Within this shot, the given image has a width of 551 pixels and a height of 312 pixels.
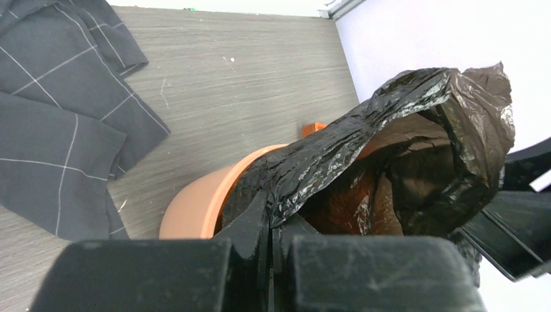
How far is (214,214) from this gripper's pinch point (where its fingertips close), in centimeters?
14.1

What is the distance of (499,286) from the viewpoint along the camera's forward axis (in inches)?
27.73

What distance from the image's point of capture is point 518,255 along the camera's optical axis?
202 mm

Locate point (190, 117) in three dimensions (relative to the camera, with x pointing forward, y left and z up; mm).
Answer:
(520, 157, 75)

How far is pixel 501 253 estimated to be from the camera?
0.206 meters

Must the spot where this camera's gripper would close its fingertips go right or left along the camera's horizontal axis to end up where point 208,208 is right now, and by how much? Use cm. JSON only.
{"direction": "left", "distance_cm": 6.3}

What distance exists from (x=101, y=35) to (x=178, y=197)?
281 mm

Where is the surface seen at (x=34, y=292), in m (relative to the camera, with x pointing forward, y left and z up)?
(0.359, 0.310, -0.174)

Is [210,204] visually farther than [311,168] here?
Yes

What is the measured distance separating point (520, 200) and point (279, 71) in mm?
553

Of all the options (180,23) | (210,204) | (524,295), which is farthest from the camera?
(524,295)

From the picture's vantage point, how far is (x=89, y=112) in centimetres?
41.5

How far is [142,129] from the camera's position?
46.1 centimetres

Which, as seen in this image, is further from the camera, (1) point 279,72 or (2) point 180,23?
(1) point 279,72

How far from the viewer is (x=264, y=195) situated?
0.124m

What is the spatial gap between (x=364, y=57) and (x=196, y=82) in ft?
1.714

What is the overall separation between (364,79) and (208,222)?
72.2 cm

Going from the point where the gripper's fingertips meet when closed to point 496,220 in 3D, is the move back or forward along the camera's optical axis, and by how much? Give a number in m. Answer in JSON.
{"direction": "forward", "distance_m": 0.052}

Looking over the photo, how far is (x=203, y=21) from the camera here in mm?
569

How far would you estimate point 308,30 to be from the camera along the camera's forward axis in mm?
755

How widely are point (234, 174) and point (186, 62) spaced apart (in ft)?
1.107

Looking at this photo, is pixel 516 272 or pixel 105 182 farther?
pixel 105 182

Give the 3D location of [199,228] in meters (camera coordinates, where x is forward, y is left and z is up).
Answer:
(0.277, 0.075, -0.070)

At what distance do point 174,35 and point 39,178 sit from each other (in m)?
0.327

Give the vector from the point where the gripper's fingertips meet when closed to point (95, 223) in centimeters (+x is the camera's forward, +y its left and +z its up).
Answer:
(23.7, 24.8, -7.4)

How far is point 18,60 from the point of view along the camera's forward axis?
0.359 m

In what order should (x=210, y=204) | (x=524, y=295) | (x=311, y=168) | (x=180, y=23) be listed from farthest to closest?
(x=524, y=295), (x=180, y=23), (x=210, y=204), (x=311, y=168)
